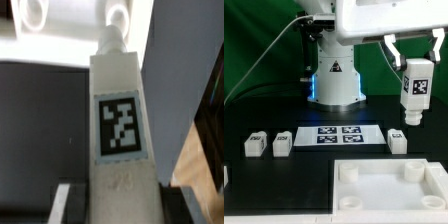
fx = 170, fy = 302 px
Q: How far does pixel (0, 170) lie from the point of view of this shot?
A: 0.390 m, roughly.
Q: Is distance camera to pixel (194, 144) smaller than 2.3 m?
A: Yes
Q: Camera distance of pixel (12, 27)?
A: 0.247 m from the camera.
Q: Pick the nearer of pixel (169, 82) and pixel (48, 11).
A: Pixel (48, 11) is nearer the lens.
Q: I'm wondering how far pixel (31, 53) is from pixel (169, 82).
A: Straight line: 0.239 m.
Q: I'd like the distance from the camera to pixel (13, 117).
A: Somewhere near 0.331 m.
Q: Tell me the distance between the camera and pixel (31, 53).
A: It's roughly 0.246 m from the lens.
